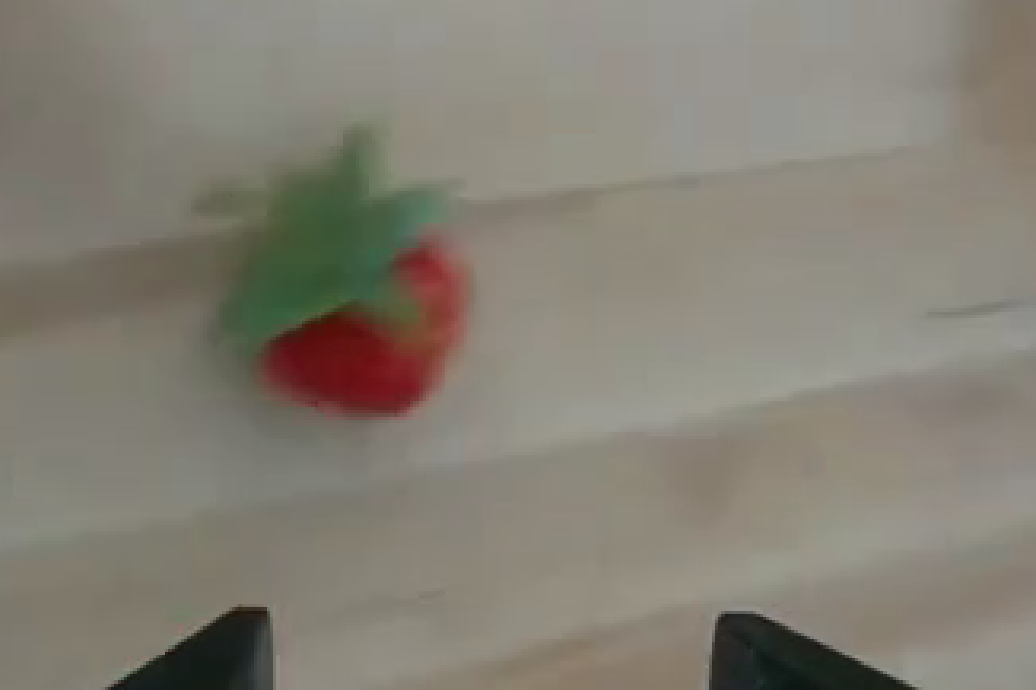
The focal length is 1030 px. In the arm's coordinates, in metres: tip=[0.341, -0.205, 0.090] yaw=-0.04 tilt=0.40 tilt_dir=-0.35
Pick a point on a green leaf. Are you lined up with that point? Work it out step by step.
Green leaf: at (303, 268)
Spot straight below the gripper: (289, 394)
Error right in the image ≈ 0.003 m
Error up in the image ≈ 0.021 m
Image right, in the arm's axes = (cos(yaw), sin(yaw)) = (cos(-0.04), sin(-0.04)) = (0.999, -0.040)
Image up, in the arm's axes = (-sin(yaw), cos(yaw)) = (0.040, 0.999)
Move = error right × image right + error up × image up = 0.003 × (0.999, -0.040) + 0.021 × (0.040, 0.999) = (0.004, 0.021) m
Goal = tip + move = (0.341, -0.205) + (0.004, 0.021) = (0.345, -0.184) m
Distance to move = √(0.004² + 0.021²) = 0.021 m
Lined up (within 0.02 m)? 0.021 ≥ 0.02, so no
